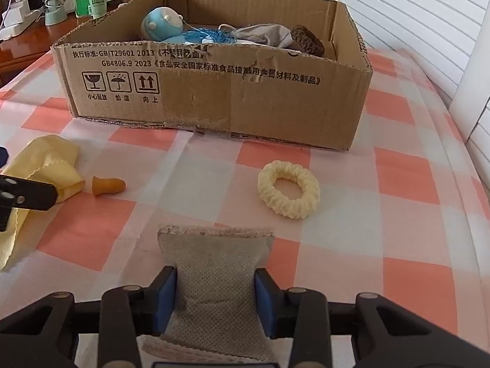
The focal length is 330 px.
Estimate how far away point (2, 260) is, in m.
0.175
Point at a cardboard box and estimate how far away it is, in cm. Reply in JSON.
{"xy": [254, 91], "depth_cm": 22.4}
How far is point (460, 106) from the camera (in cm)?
31.6
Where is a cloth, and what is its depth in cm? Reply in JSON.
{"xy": [48, 160], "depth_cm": 21.5}
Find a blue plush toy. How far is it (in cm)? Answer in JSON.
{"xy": [162, 22], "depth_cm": 32.0}
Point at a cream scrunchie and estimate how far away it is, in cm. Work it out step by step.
Position in the image: (297, 209)
Endpoints: (257, 181), (320, 198)
Span in pixels = √((320 − 257)² + (198 − 181)²) = 65 px
Physical span ≈ 4.4 cm
Distance = focal length × physical span / span in pixels = 330 × 4.4 / 65 = 22.3 cm
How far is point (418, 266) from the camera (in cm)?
18.2
